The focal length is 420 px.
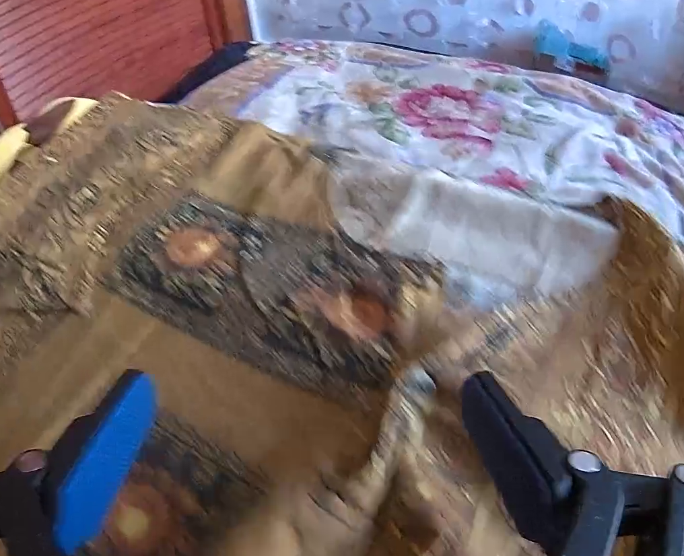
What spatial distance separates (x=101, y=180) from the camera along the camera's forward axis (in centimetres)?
25.1

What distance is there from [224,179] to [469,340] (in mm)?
197

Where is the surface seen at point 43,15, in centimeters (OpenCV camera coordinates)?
(-56.3, -50.3, 52.5)

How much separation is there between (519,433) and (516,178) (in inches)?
26.83

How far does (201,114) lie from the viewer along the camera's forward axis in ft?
1.006

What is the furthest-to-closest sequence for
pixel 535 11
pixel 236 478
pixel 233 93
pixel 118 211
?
1. pixel 535 11
2. pixel 233 93
3. pixel 118 211
4. pixel 236 478

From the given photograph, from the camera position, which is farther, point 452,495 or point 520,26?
point 520,26

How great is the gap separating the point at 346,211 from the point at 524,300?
0.119 m

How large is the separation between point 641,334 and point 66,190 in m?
0.364

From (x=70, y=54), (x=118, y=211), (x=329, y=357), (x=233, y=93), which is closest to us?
(x=329, y=357)

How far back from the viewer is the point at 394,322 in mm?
192

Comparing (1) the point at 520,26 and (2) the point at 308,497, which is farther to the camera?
(1) the point at 520,26

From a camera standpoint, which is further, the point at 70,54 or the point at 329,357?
the point at 70,54

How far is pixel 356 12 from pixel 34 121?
1.654 metres

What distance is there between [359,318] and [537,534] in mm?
141

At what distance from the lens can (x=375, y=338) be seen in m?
0.187

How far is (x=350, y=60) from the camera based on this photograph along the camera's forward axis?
3.520 feet

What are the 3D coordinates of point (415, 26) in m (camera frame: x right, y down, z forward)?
(0.349, -1.106, 1.592)

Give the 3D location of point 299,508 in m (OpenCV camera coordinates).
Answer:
(-0.014, 0.085, 0.137)

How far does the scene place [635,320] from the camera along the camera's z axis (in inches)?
7.02

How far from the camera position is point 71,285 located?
8.33 inches

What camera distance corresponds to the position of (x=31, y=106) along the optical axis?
0.582 metres

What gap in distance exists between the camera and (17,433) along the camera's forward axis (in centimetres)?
16.0
